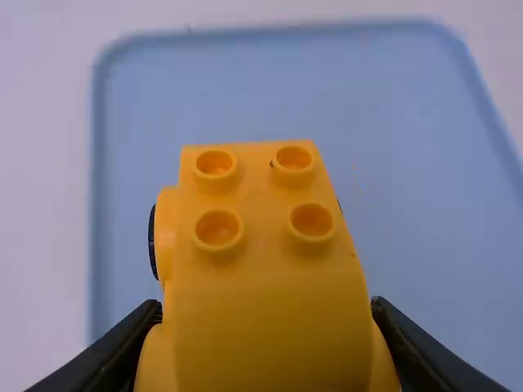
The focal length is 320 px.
**Question:** Find the gripper-frame vertical offset from the pointing axis to the blue tray @ column 408, row 146. (Unit: mm) Reply in plain English.
**Answer:** According to the wrist camera, the blue tray @ column 408, row 146 sits relative to the claw's center line at 8 mm up.

**Question:** relative position of the yellow taxi @ column 270, row 302 wrt fingertips in gripper coords
(Unit: mm) Reply in plain English.
**Answer:** In gripper coordinates, the offset from the fingertips to the yellow taxi @ column 270, row 302 is 1 mm right, 27 mm up and 22 mm back.

**Question:** What is the remaining forward travel for the fingers to reach the blue tray @ column 408, row 146? (Unit: mm) Reply in plain English.
**Answer:** Along the gripper's pointing direction, the blue tray @ column 408, row 146 lies ahead of the fingertips by 150 mm.

**Question:** For alignment with the blue tray @ column 408, row 146, is a rightward move of the end effector required?
**Answer:** Yes.

